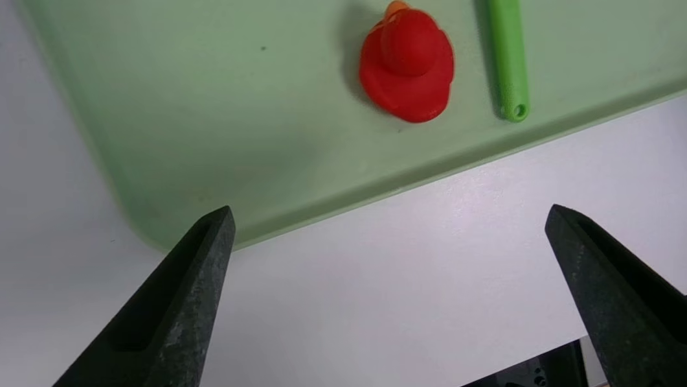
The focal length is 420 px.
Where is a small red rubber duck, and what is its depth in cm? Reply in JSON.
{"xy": [406, 63], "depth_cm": 18.1}
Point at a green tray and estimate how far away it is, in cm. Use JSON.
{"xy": [225, 112], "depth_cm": 20.6}
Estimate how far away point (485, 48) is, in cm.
22.1
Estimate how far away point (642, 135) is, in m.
0.25
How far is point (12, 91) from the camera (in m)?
0.19
